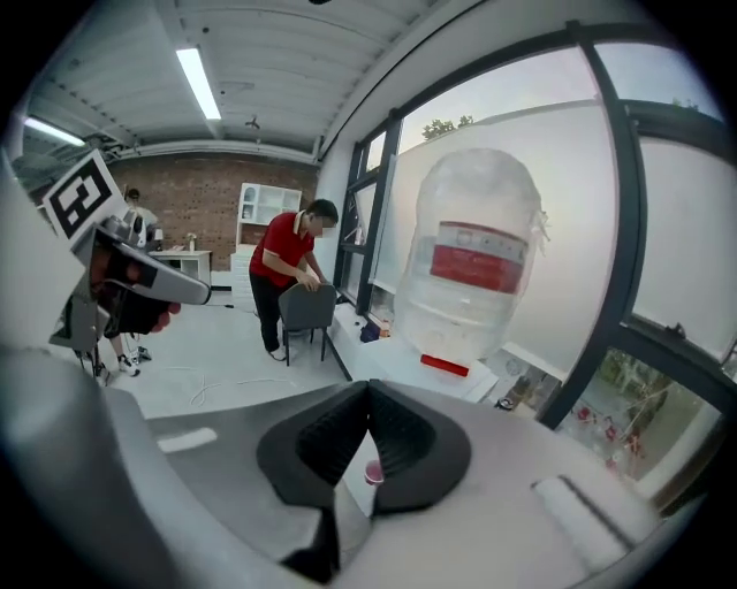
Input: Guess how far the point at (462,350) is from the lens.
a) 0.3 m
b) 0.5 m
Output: a)
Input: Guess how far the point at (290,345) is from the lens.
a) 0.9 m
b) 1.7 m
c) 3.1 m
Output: b)
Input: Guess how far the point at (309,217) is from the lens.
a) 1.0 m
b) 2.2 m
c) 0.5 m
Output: a)
